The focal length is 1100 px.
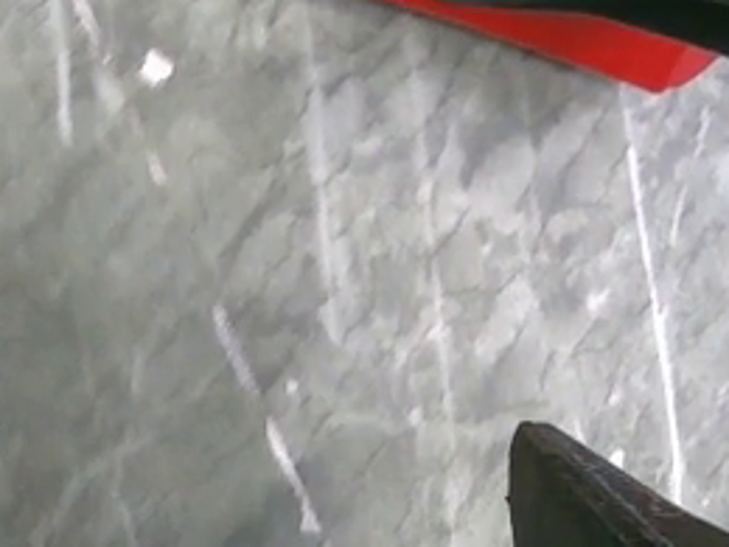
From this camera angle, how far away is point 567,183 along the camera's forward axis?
26.5 centimetres

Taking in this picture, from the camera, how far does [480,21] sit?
233mm

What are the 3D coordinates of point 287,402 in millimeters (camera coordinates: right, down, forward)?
(-14, 23, 199)

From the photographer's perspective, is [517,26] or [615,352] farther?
[615,352]

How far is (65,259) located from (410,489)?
8.4cm

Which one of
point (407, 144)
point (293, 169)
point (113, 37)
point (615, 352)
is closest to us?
point (113, 37)

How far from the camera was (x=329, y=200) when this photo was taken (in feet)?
0.700

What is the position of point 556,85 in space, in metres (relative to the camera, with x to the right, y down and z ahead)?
(0.045, -0.045, 0.268)

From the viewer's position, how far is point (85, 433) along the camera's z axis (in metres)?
0.171

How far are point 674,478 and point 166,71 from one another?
0.163 m

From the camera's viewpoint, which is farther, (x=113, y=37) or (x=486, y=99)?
(x=486, y=99)

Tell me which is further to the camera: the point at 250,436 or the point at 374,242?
the point at 374,242

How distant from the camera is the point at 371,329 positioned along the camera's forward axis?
0.707 ft

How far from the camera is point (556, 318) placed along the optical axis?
0.835ft

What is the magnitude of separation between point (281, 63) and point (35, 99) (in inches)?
2.10

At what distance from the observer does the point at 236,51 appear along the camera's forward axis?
20.3 cm

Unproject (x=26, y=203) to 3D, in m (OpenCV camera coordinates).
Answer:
(-0.053, -0.011, 0.170)

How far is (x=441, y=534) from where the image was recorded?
0.720 ft

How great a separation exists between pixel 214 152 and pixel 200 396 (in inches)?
1.73

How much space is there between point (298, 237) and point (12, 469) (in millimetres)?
71

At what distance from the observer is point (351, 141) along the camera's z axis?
22.0 cm

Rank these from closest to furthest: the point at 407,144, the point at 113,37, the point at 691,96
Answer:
the point at 113,37, the point at 407,144, the point at 691,96

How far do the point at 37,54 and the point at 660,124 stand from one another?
0.581 ft
